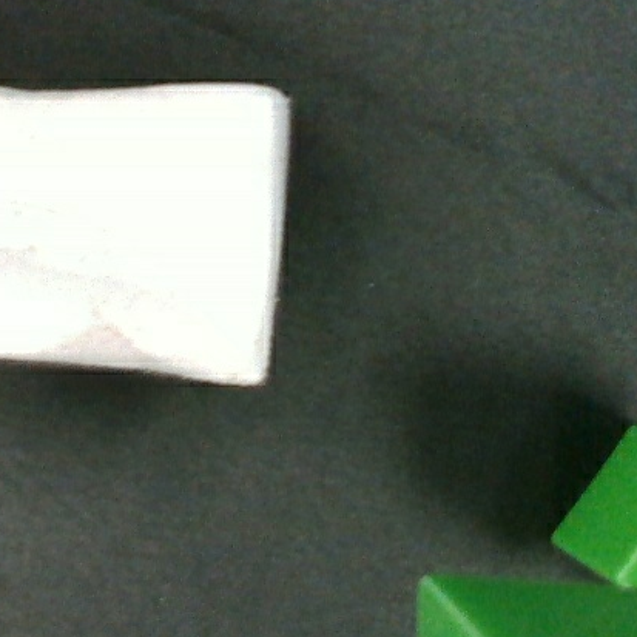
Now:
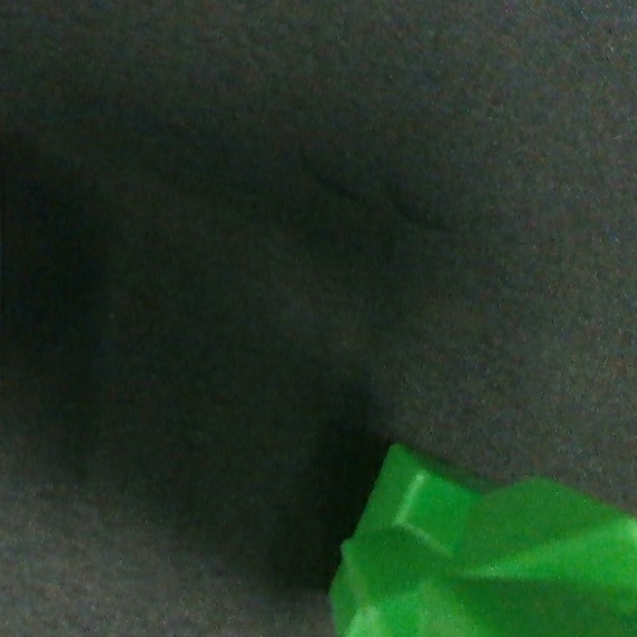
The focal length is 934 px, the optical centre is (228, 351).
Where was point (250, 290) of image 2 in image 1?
[494, 271]
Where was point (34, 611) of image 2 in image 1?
[286, 535]
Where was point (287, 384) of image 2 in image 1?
[521, 355]
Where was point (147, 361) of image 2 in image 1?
[397, 327]
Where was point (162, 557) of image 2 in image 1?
[400, 497]
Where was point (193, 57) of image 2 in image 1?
[458, 64]
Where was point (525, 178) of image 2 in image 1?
out of view
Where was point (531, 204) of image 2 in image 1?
out of view
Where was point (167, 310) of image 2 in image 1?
[418, 284]
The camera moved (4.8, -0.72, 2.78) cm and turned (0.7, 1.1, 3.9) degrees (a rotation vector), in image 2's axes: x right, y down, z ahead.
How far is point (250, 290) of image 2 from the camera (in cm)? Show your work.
Same point in image 1: (494, 271)
Lens distortion: small
Without the rotation = (494, 271) rotated by (-0.7, -1.1, -3.9) degrees = (469, 266)
Parallax in x = 469 - 250 = 219 px
Pixels from centre = 469 - 228 = 241 px
Depth = (focal length × move right - pixels from centre × move ahead) / parallax = (934 × 4.8 - 241 × 2.78) / 219 = (4483.2 - 669.98) / 219 = 3813.22 / 219 = 17.4 cm
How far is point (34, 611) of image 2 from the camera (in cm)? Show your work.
Same point in image 1: (286, 535)
Lens distortion: small
Without the rotation = (286, 535) rotated by (-0.7, -1.1, -3.9) degrees = (281, 543)
Parallax in x = 281 - 34 = 247 px
Pixels from centre = 281 - 228 = 53 px
Depth = (focal length × move right - pixels from centre × move ahead) / parallax = (934 × 4.8 - 53 × 2.78) / 247 = (4483.2 - 147.34) / 247 = 4335.86 / 247 = 17.6 cm
